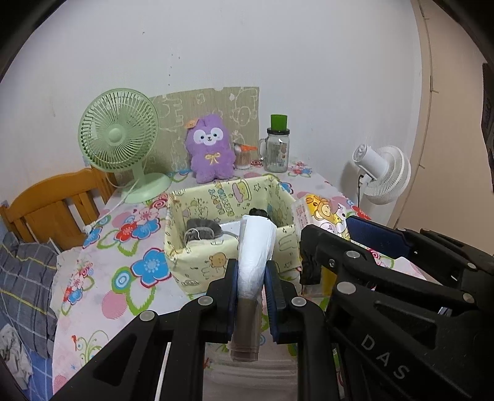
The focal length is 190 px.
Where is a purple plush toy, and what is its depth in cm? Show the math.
Pixel: (210, 148)
Edge pixels: (188, 153), (230, 144)
Size in the image = √((230 − 188)² + (153 − 144)²) = 43 px
Actual size ≈ 12.9 cm
Depth = focal length × actual size / size in the image = 190 × 12.9 / 43 = 57.0 cm
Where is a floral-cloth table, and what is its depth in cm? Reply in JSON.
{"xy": [123, 246], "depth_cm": 33.4}
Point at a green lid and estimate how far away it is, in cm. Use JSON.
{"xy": [279, 122], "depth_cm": 51.3}
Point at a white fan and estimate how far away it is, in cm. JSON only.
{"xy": [383, 172], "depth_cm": 64.4}
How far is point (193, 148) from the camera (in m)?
0.53
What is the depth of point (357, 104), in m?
0.65
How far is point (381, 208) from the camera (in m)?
1.09
